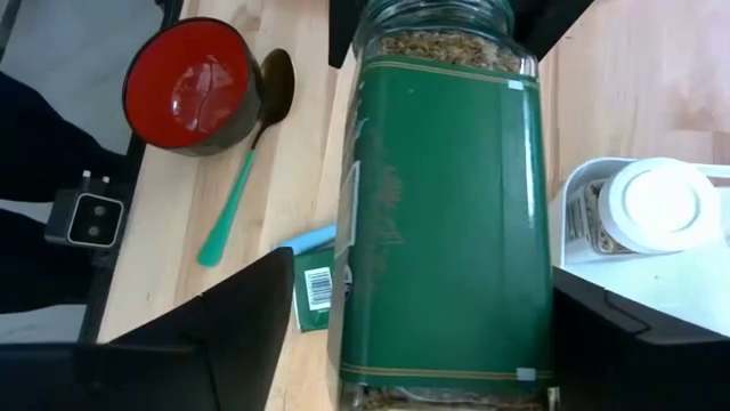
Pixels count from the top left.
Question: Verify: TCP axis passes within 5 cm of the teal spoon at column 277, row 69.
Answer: no

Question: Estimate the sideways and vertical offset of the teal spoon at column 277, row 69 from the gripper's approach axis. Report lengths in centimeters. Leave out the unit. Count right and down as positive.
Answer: (-8.5, -5.2)

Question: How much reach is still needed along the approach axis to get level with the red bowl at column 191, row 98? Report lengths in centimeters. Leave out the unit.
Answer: 24.1

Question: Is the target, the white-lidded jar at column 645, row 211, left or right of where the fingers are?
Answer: right

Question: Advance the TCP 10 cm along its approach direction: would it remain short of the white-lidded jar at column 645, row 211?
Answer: no

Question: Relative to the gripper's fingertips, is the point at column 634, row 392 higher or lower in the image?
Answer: lower

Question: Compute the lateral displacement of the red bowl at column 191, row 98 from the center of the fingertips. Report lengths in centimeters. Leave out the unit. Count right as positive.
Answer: -16.3

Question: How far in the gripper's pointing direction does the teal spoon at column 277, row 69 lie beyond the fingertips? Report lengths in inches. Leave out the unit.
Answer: 9.6

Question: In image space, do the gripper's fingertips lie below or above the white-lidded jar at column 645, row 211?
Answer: below

